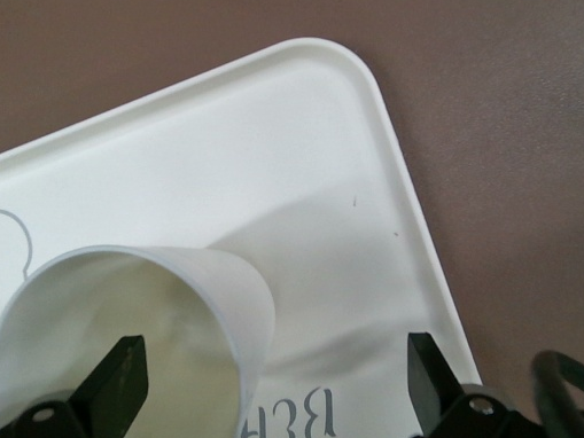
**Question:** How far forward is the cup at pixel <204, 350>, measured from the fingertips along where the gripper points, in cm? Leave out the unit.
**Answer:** 3.4

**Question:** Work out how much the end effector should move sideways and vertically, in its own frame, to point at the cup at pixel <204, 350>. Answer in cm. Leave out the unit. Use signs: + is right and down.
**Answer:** [-3.4, 2.1]

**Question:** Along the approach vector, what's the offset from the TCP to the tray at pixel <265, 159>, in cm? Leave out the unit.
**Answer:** 4.7

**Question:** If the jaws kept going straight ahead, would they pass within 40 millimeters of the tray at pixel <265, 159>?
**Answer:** Nope.

